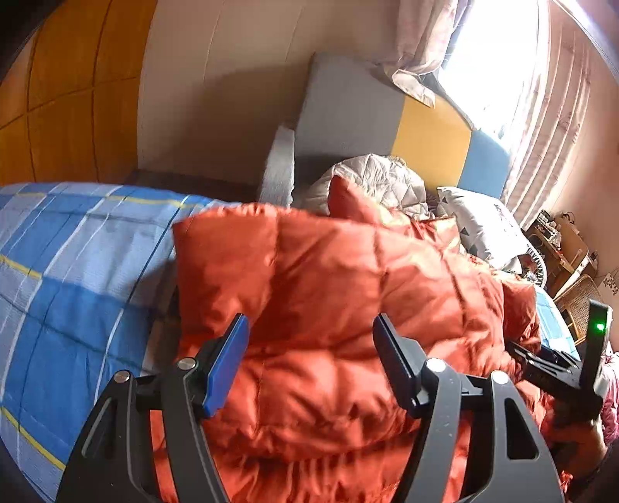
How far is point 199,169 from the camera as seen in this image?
1112 mm

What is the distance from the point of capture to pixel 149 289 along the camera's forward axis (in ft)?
0.556

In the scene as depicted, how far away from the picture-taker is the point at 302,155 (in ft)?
2.517

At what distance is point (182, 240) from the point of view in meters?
0.152

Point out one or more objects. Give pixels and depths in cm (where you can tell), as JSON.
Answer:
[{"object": "orange jacket", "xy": [348, 310]}, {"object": "blue bedspread", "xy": [70, 290]}, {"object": "headboard", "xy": [426, 136], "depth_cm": 76.2}, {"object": "window", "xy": [491, 58]}]

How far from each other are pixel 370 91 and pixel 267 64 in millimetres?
496

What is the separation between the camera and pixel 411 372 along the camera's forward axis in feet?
0.233

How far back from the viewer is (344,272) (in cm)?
14.6

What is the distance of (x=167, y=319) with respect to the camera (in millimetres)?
158

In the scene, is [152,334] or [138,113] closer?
[152,334]

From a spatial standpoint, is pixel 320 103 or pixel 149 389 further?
pixel 320 103

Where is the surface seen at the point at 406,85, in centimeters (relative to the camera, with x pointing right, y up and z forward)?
(37.5, 65.6, 66.8)

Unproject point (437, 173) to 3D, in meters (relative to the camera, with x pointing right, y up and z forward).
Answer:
(0.543, 0.356, 0.842)

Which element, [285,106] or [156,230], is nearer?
[156,230]

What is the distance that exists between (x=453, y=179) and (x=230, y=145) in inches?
41.33

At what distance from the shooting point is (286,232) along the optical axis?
16.1 centimetres

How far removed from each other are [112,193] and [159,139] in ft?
3.441

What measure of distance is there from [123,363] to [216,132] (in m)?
1.155
